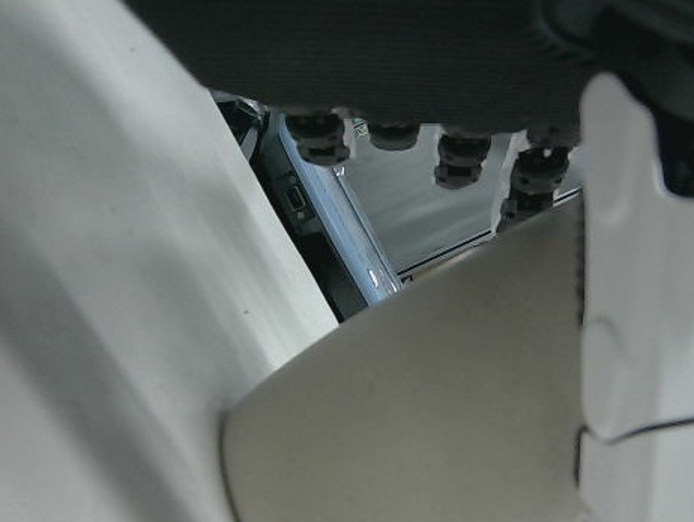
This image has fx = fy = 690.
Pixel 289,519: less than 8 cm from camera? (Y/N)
N.
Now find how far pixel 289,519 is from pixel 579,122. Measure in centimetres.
It's about 10.6 cm.
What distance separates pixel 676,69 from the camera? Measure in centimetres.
Around 6.7 cm.
